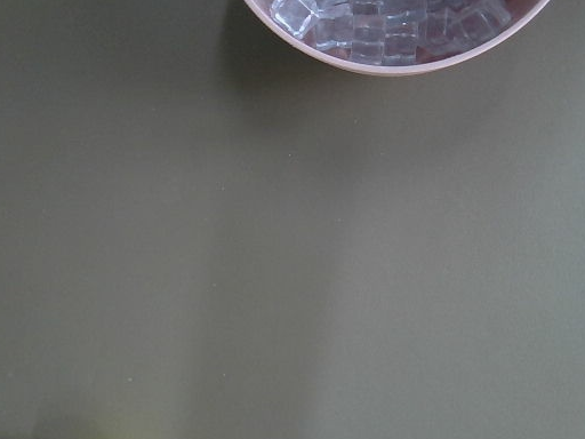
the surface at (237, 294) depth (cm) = 38.6
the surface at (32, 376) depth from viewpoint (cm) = 41.1
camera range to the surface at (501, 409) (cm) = 36.1
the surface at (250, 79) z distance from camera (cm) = 37.8
